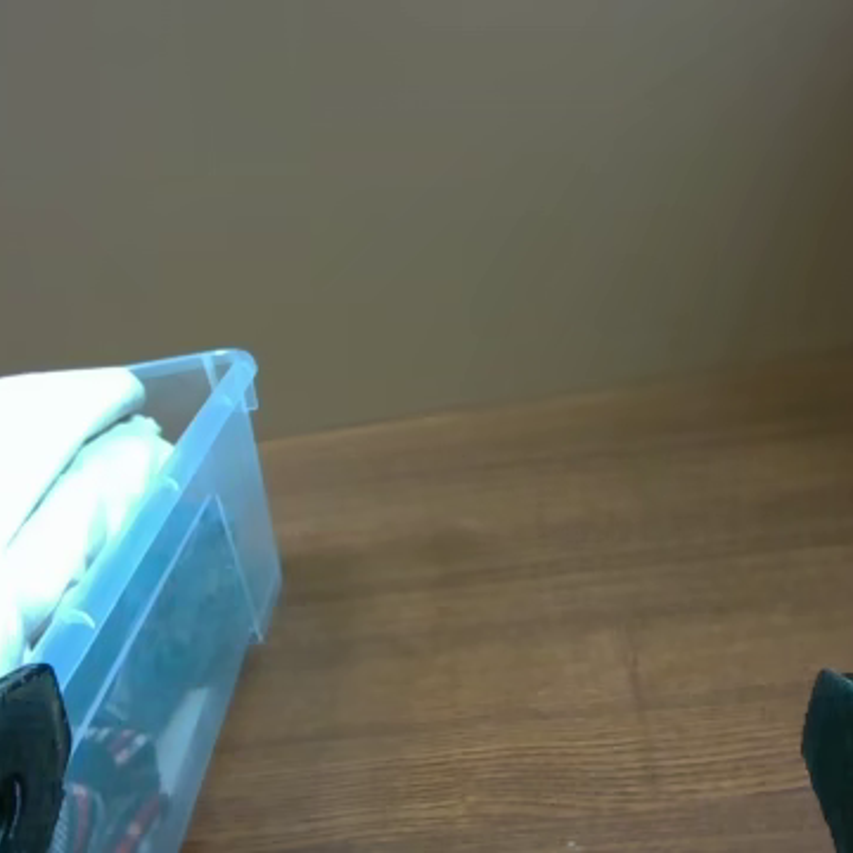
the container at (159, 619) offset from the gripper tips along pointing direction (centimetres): 16.2
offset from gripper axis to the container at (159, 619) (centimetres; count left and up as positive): (+11.3, -11.8)
